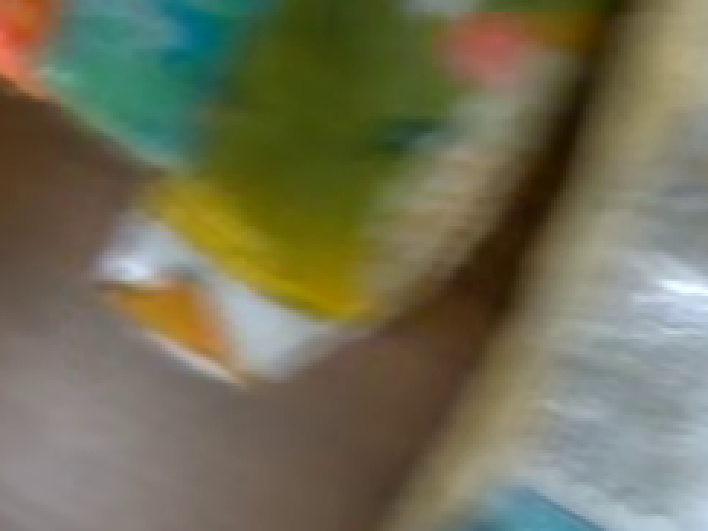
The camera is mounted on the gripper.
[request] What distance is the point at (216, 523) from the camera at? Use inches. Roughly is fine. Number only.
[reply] 10
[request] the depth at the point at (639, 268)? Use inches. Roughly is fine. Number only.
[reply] 6
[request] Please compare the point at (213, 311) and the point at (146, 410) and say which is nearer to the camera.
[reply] point at (213, 311)
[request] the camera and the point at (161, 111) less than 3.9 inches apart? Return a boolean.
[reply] false
